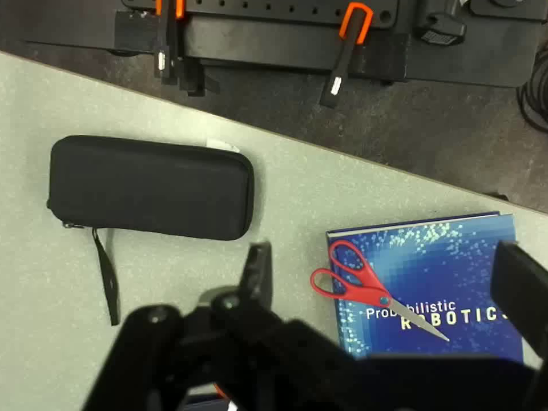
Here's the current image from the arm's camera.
<question>What distance separates the scissors at (x=368, y=292) from the camera, in cm? Roughly is fine. Number only.</question>
<answer>48</answer>
<question>Measured from the camera, is the spot at (x=413, y=245) farther than the spot at (x=484, y=369)? Write 1 for yes and 0 for no.</question>
<answer>1</answer>
<question>Estimate the real-world distance between the spot at (x=464, y=112) and the scissors at (x=368, y=292). I need it in cm. Roughly is fine. Number only.</question>
<answer>93</answer>
<question>Work out which of the spot at (x=464, y=112) and the spot at (x=386, y=196) is closer to the camera.</question>
<answer>spot at (x=386, y=196)</answer>
<question>Tell me how far into the scene the spot at (x=355, y=363) sits, measured from the camera. I need it in cm. Roughly is fine. Number only.</question>
<answer>9</answer>
<question>Tell me the distance from the viewpoint to the spot at (x=403, y=225). I need it in cm. Roughly is fine. Number only.</question>
<answer>48</answer>
<question>distance camera the spot at (x=373, y=233)
I need it in cm. Roughly is fine. Number only.</question>
<answer>47</answer>
